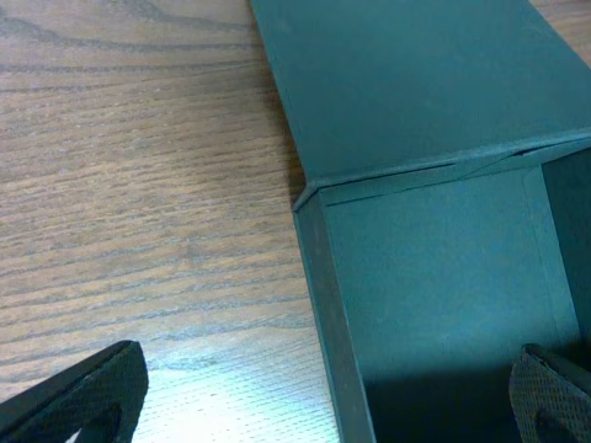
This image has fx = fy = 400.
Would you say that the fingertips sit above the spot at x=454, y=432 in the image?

yes

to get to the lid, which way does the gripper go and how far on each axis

62 mm to the right, 41 mm up and 181 mm forward

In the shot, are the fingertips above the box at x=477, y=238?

no

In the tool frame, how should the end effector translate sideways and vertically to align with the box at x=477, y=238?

113 mm to the right and 70 mm down

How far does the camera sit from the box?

297 mm

